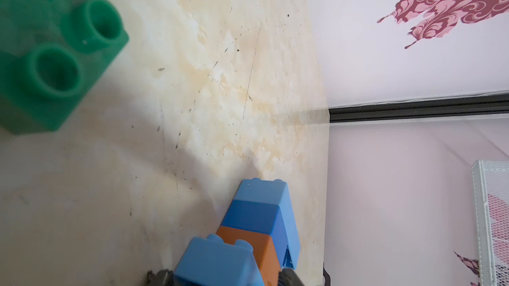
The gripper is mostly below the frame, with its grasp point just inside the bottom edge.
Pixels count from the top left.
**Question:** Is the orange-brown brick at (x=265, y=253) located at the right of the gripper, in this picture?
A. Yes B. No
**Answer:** A

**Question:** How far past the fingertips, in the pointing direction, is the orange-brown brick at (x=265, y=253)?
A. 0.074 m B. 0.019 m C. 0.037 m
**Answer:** B

